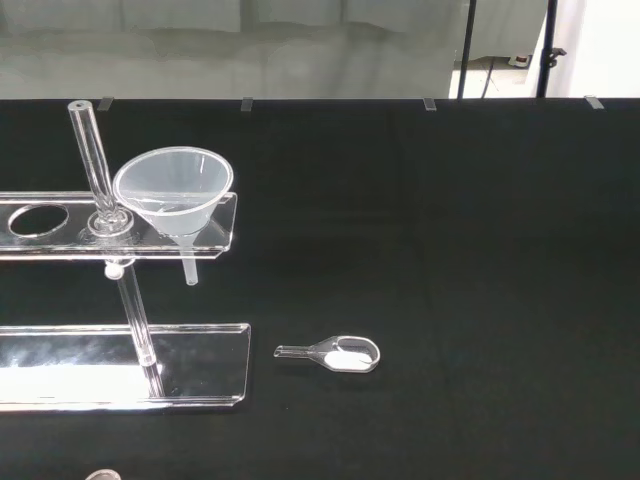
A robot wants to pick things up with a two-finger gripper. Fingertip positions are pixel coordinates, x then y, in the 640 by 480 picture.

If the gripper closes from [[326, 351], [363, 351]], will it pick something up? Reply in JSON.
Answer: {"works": false, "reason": "too_narrow"}

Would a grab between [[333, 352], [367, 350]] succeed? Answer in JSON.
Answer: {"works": false, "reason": "too_narrow"}

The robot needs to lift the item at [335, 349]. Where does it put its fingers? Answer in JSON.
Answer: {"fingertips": [[345, 334], [345, 368]]}

